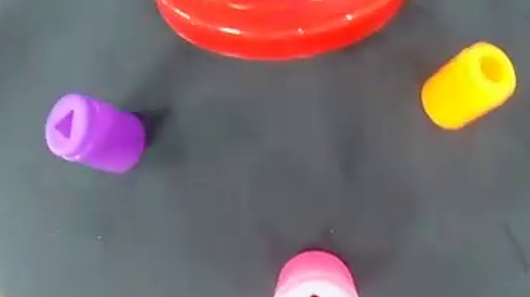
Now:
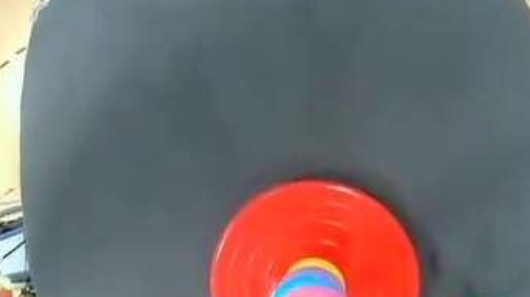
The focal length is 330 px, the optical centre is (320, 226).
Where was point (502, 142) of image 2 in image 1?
out of view
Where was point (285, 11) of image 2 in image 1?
out of view
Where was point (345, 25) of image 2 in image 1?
out of view
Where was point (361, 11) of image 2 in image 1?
out of view
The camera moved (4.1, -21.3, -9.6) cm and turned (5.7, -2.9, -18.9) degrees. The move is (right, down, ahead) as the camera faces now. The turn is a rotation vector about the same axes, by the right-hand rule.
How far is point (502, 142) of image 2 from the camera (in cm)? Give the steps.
In image 1: out of view, so can't triangulate
Estimated depth ≈ 27.0 cm
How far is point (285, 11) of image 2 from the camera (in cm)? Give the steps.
In image 1: out of view, so can't triangulate
Estimated depth ≈ 28.1 cm
